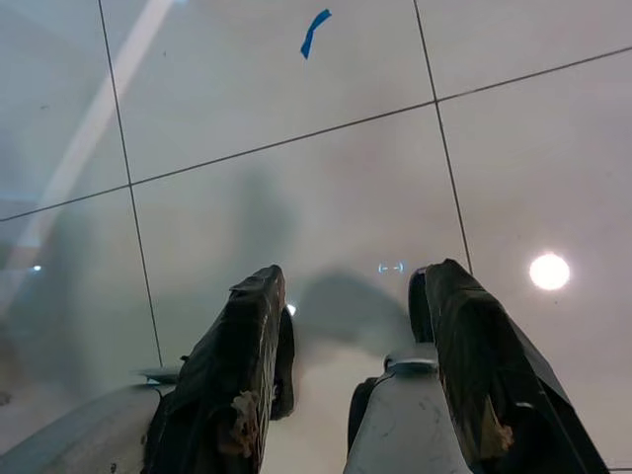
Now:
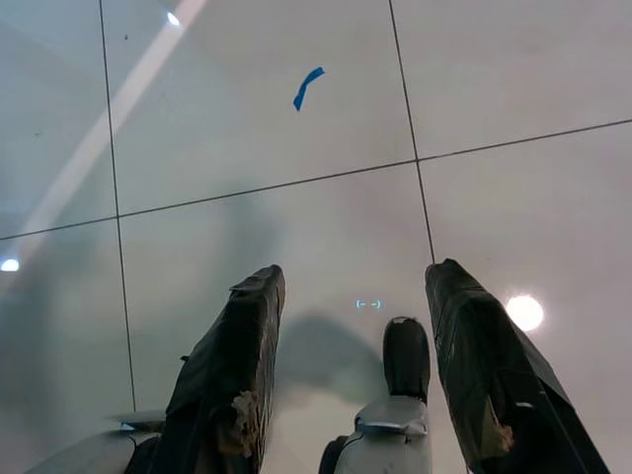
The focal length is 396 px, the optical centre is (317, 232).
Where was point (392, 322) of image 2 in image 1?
[416, 273]
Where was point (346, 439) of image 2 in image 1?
[376, 380]
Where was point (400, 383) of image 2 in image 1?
[427, 333]
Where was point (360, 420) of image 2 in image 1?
[391, 361]
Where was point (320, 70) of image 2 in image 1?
[327, 12]
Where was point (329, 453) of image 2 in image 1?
[359, 393]
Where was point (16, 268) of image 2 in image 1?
[36, 243]
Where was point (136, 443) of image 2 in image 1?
[162, 394]
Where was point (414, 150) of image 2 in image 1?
[432, 90]
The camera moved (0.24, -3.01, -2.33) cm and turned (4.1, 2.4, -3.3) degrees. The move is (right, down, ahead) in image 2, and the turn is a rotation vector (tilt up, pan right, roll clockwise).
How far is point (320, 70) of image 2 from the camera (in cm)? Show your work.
Same point in image 1: (327, 12)
Lens distortion: small
With the camera's turn undone = (327, 12) rotated by (-4.1, -2.4, 3.3) degrees = (322, 48)
Parallax in y = 48 - 70 = -22 px
Pixels from centre = 48 - 232 = -184 px
Depth = (focal length * move down - pixels from centre * move ahead) / parallax = (396 * (-3.01) - (-184) * (-2.33)) / (-22) = (-1191.96 - 428.72) / (-22) = -1620.68 / (-22) = 73.7 cm
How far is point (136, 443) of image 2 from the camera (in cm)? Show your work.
Same point in image 1: (162, 394)
Lens distortion: small
With the camera's turn undone = (162, 394) rotated by (-4.1, -2.4, 3.3) degrees = (127, 421)
Parallax in y = 421 - 443 = -22 px
Pixels from centre = 421 - 232 = 189 px
Depth = (focal length * move down - pixels from centre * move ahead) / parallax = (396 * (-3.01) - 189 * (-2.33)) / (-22) = (-1191.96 - (-440.37)) / (-22) = -751.59 / (-22) = 34.2 cm
